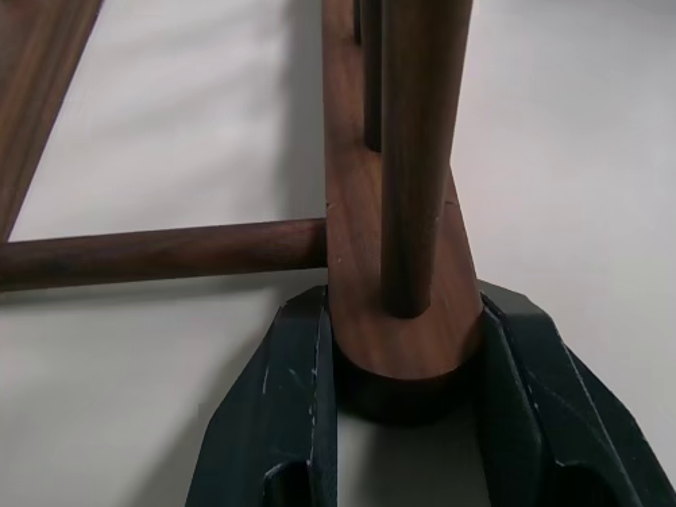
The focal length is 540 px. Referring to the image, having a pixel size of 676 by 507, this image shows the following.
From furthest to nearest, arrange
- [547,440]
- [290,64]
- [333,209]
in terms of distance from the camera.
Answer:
[290,64] > [333,209] > [547,440]

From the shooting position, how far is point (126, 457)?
88 mm

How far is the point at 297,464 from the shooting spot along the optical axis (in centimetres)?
6.2

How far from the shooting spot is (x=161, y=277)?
4.30 inches

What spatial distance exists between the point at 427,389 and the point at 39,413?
6.8 centimetres

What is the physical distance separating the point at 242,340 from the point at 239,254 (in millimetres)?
19

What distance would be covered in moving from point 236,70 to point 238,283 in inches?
2.80

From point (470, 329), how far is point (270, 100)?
8.6 cm

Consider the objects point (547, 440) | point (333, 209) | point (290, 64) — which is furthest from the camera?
point (290, 64)

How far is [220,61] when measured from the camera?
0.155 metres

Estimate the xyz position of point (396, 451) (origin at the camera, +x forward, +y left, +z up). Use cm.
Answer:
(8.2, -0.9, -3.0)

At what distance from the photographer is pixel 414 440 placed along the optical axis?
0.083m

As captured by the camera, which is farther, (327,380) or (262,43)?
(262,43)

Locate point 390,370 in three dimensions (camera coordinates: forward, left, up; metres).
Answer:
(0.080, -0.008, -0.018)

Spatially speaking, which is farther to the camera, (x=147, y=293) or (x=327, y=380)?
(x=147, y=293)

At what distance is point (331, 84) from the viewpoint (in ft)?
0.455

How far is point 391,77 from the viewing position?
60 mm

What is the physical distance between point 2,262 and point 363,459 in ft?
0.271

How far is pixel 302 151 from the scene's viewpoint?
0.411ft

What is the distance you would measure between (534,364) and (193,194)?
80 millimetres

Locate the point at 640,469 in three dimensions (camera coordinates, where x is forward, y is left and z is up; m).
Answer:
(0.060, -0.035, -0.025)

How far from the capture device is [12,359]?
3.91 inches
